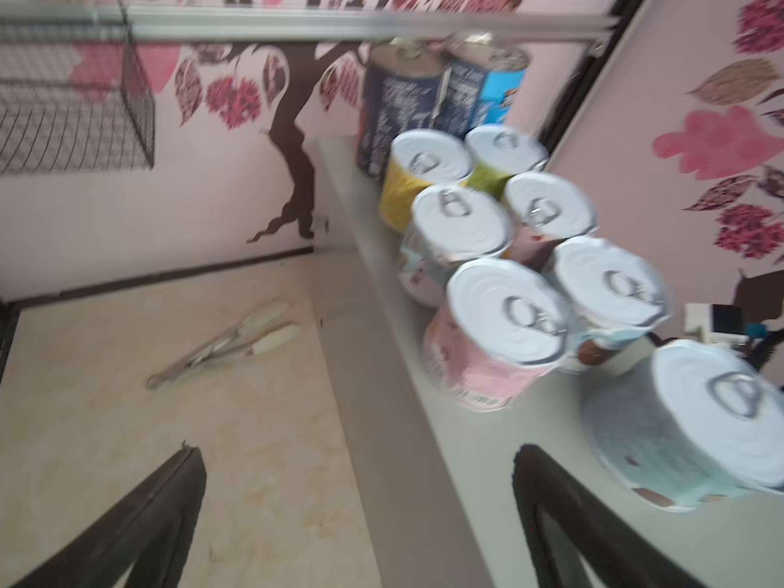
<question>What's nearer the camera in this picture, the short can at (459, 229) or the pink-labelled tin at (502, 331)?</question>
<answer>the pink-labelled tin</answer>
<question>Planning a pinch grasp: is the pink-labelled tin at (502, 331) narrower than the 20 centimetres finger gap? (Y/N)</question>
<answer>Y</answer>
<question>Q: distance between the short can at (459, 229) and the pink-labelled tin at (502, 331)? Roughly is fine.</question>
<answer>8 centimetres</answer>
